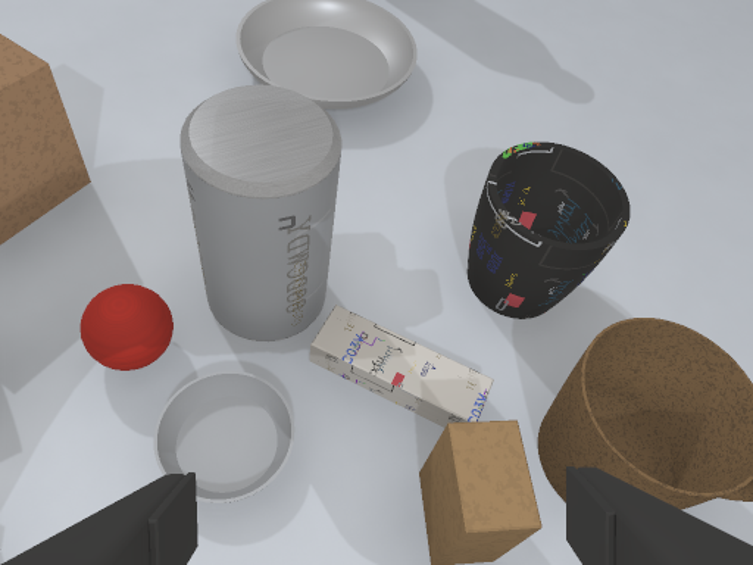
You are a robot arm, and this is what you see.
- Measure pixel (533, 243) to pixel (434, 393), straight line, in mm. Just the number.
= 88
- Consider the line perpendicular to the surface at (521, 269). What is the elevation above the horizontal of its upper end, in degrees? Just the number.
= 4
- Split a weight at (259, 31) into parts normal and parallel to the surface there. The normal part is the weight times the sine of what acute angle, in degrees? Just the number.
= 45
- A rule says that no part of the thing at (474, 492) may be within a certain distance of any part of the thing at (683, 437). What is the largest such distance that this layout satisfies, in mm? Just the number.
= 29
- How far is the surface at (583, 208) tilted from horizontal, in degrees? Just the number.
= 86
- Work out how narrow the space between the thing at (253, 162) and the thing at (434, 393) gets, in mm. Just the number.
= 8
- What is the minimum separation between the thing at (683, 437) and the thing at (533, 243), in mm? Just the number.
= 37
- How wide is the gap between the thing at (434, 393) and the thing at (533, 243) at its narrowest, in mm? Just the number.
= 49
